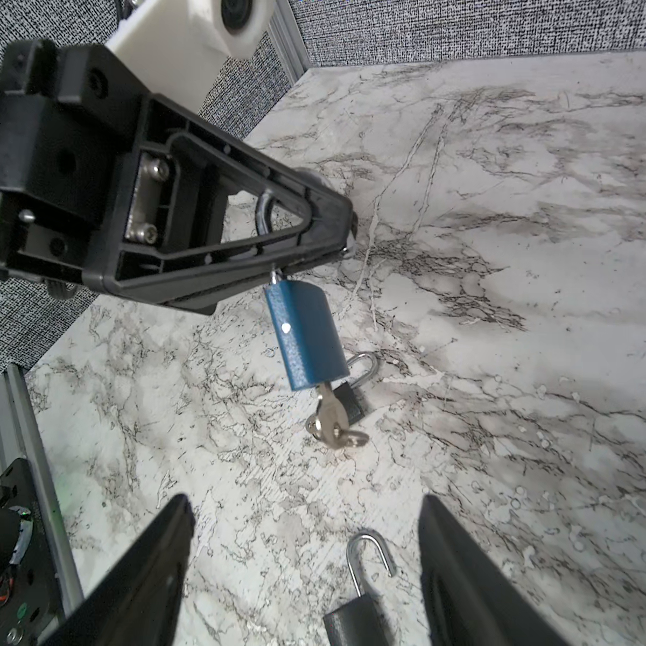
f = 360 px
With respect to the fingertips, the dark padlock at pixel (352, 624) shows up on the right side of the frame.
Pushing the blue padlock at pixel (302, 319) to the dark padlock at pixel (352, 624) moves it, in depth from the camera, farther
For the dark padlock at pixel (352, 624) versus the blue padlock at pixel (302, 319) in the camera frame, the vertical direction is down.
